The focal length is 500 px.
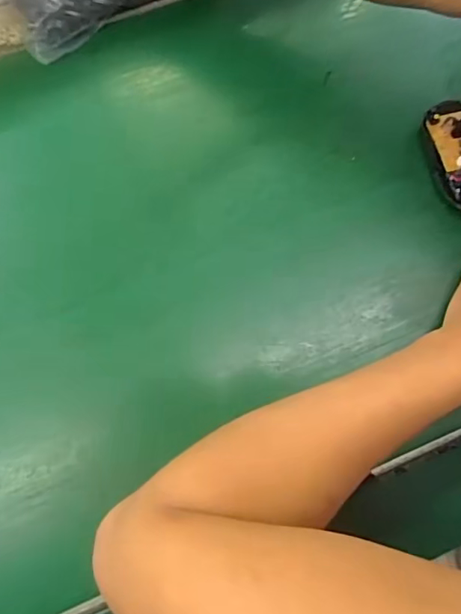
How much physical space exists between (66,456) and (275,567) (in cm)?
43.4

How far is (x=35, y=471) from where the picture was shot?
558mm

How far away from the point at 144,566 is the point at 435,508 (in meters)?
0.20

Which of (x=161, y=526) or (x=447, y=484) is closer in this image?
(x=161, y=526)

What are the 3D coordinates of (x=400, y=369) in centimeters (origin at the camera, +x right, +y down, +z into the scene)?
(9.9, 3.7, 30.1)

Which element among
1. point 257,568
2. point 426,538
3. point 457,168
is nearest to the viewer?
point 257,568

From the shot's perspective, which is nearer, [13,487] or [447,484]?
[447,484]

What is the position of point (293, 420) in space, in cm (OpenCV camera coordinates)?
(3.4, 6.3, 27.9)

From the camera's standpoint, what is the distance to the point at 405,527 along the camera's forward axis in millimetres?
331

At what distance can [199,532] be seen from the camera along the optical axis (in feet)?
0.72

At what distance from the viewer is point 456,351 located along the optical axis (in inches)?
11.85

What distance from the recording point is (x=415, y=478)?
0.35 meters

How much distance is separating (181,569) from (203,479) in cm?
4.7

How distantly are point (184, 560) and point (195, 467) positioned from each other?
0.172ft

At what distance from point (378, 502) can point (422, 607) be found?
180mm

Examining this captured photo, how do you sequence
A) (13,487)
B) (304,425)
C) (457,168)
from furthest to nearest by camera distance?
(13,487)
(457,168)
(304,425)

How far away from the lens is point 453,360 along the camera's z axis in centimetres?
29.7

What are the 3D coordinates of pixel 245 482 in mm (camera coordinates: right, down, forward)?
(7, 89, 254)

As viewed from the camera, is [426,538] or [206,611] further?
[426,538]

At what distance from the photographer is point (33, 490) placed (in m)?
0.55

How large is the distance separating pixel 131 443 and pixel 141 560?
36.8 cm

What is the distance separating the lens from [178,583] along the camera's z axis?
0.21 meters

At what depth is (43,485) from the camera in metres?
0.56
